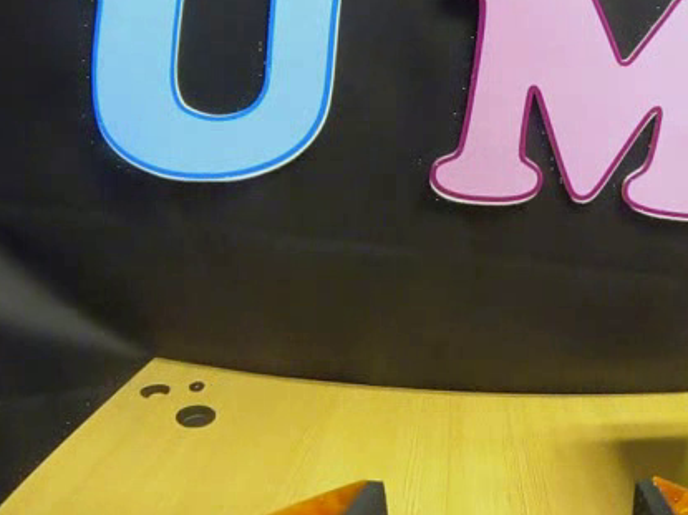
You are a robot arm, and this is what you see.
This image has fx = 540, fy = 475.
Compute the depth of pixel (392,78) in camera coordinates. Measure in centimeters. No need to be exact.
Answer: I'd estimate 48 centimeters.
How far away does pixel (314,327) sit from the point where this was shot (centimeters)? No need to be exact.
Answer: Depth: 65 centimeters.
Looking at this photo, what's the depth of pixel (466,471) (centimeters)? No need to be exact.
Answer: Depth: 52 centimeters.
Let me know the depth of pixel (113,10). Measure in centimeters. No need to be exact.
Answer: Estimated at 49 centimeters.
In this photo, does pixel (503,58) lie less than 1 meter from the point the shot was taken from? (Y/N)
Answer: Y
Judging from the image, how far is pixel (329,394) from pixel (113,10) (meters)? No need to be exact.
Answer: Just about 0.59 meters.
